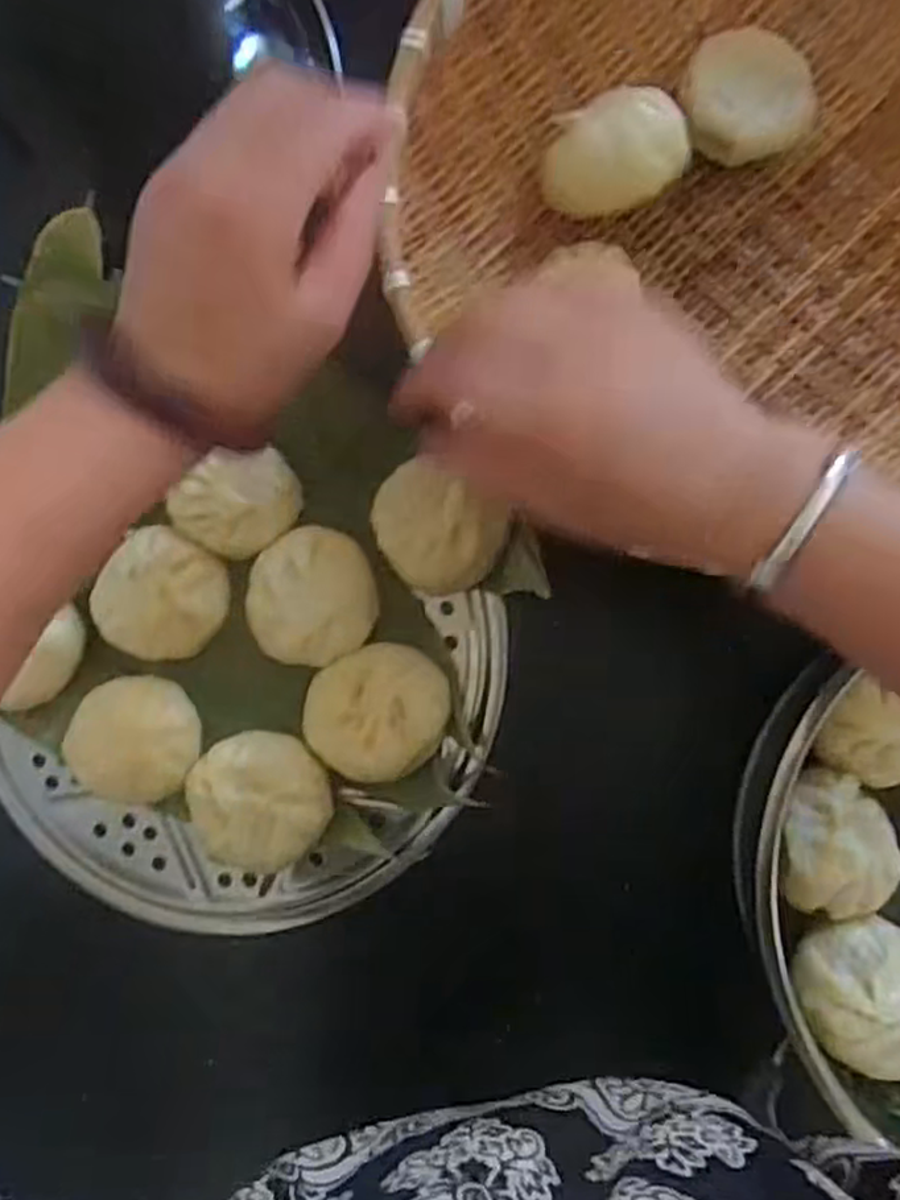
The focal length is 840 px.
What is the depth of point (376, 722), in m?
0.430
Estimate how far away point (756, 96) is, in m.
0.424
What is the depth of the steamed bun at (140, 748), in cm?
46.1
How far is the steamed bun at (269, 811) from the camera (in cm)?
45.0
